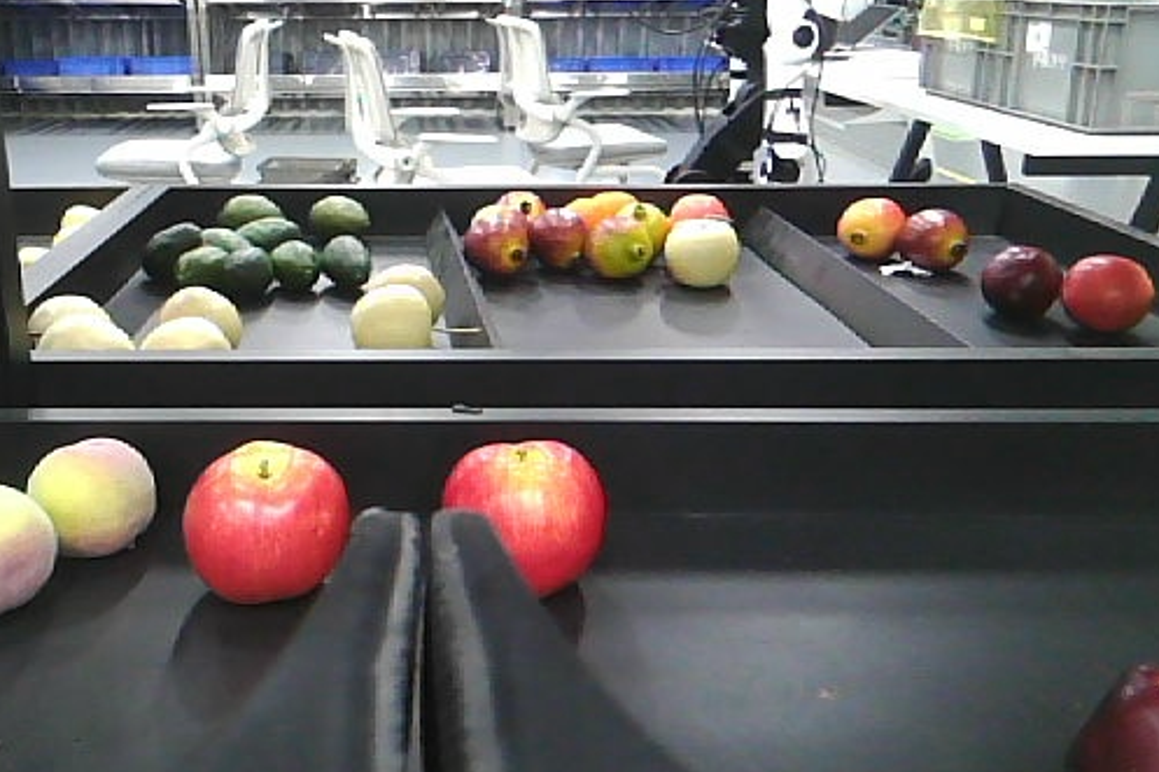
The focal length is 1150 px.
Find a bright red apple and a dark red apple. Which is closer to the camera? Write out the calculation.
Bright red apple: pixel (931, 241), depth ≈ 134.9 cm
Dark red apple: pixel (1108, 292), depth ≈ 112.0 cm
Comparison: 112.0 < 134.9
Answer: dark red apple
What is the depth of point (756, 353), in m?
0.901
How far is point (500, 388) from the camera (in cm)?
89.8
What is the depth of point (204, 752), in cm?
7.3
